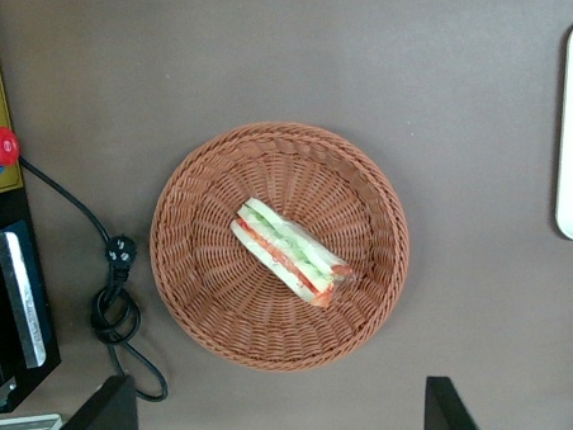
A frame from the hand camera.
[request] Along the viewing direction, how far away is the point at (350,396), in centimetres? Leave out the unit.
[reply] 65.4
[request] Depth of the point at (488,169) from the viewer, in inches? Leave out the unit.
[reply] 23.0
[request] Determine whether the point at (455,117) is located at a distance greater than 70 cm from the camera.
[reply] no
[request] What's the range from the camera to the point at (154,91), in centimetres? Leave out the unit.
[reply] 58.5
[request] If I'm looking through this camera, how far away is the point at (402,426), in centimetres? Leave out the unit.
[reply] 66.0
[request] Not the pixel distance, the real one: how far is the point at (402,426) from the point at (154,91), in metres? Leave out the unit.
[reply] 0.540
